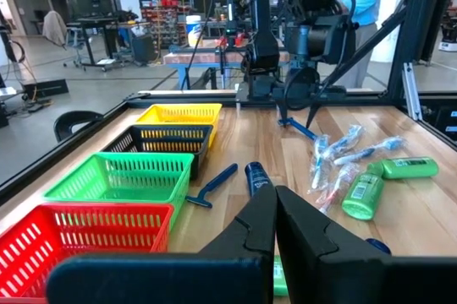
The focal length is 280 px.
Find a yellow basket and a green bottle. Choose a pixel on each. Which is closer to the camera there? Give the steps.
Yellow basket: at (189, 113), depth ~ 60.8 cm
Green bottle: at (360, 202), depth ~ 33.6 cm
Compare the depths: 33.6 < 60.8
Closer to the camera: green bottle
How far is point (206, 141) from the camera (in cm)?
44.6
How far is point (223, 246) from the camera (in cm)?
6.1
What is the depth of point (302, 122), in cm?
64.1
